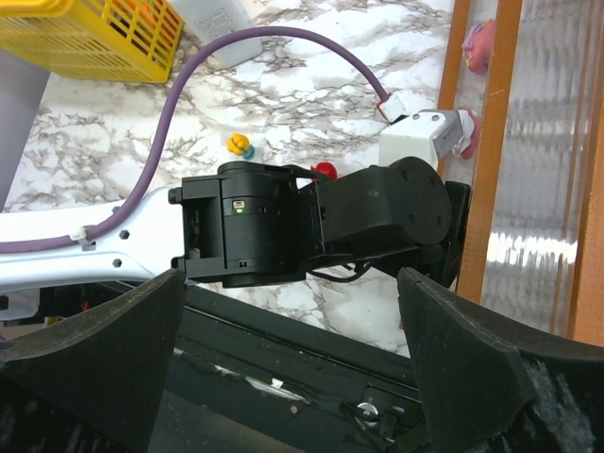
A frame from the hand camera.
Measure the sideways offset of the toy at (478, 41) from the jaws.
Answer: 215 millimetres right.
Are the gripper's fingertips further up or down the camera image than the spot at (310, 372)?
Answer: Up.
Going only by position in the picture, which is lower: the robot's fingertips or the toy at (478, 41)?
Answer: The robot's fingertips.
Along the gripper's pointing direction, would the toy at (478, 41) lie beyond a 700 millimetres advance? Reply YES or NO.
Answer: NO.
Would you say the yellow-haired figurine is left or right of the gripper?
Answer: Left.
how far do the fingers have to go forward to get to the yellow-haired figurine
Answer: About 355 millimetres.
